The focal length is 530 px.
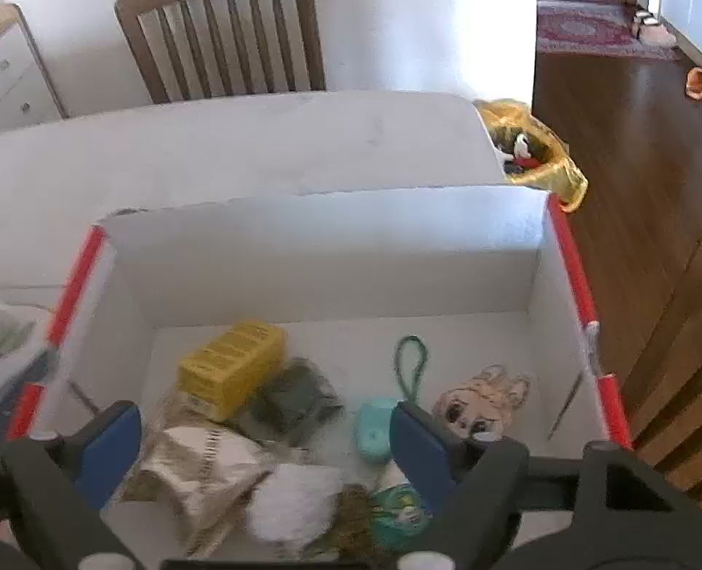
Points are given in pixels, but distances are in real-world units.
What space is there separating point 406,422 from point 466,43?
4.231 feet

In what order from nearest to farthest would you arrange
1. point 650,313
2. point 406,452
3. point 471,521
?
point 471,521 → point 406,452 → point 650,313

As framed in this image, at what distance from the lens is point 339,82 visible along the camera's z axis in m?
1.31

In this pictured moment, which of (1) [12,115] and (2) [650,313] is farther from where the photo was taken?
(2) [650,313]

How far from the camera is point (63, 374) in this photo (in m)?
0.26

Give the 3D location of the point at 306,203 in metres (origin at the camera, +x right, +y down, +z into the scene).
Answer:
(-0.025, -0.047, 0.308)

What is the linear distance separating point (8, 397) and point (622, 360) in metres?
1.27

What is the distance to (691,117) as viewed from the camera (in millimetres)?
1846

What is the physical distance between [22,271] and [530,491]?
50.3 centimetres

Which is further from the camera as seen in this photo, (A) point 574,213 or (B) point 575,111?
(B) point 575,111

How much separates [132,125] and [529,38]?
1.02m

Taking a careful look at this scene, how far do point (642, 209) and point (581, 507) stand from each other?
1.74 metres

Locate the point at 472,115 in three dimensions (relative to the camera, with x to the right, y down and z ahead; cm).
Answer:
(13.1, -17.6, 54.0)

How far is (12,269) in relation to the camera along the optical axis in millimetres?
455

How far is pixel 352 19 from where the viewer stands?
1.18 meters

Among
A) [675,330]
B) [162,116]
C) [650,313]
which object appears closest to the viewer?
[675,330]

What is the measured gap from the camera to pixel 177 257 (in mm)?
334

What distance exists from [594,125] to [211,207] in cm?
190.3

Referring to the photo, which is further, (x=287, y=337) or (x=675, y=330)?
(x=675, y=330)

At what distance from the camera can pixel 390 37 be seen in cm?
121.6

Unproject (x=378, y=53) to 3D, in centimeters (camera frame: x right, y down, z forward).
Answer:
(8.2, -56.6, 124.8)

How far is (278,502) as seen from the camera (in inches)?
10.45

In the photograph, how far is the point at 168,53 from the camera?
1.15 meters
